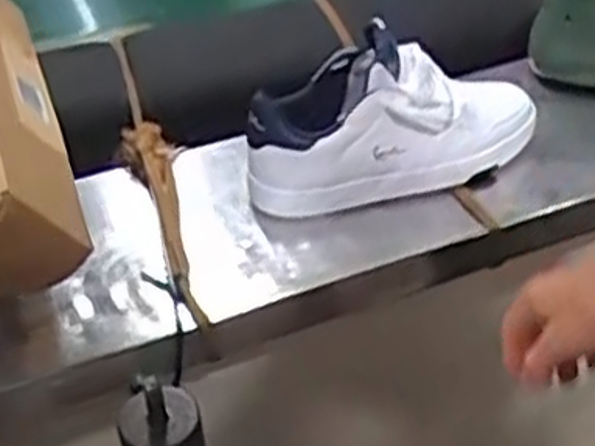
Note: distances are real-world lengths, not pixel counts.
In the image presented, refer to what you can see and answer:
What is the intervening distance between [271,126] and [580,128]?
0.355 metres

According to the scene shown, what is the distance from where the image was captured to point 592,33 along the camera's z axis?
106.8 cm

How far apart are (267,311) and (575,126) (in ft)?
1.337

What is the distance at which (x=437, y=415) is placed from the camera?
46.18 inches

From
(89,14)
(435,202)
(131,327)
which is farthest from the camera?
(89,14)

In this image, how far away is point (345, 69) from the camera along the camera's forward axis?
0.946 m

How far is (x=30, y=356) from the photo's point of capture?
83.2cm

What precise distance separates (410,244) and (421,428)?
0.333 metres

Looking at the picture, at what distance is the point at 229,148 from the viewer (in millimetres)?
1015

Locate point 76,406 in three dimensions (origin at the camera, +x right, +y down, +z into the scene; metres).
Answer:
(-0.181, 0.150, 0.852)

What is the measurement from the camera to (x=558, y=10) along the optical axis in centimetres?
106.5

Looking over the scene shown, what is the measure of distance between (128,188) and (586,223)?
44.1cm

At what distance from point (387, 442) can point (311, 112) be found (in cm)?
42.7

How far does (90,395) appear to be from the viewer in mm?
850

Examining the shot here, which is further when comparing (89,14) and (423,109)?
(89,14)

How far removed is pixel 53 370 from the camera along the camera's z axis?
827 mm

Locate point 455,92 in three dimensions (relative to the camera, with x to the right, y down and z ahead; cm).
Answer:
(14.8, -12.1, 95.6)

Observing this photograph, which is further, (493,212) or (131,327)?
(493,212)

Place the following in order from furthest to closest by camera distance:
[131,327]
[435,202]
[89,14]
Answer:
[89,14]
[435,202]
[131,327]

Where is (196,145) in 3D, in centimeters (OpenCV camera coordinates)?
(-10.2, -7.9, 104.8)

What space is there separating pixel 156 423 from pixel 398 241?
43.0 centimetres

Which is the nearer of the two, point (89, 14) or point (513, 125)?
point (513, 125)

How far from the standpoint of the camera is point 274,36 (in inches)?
48.26
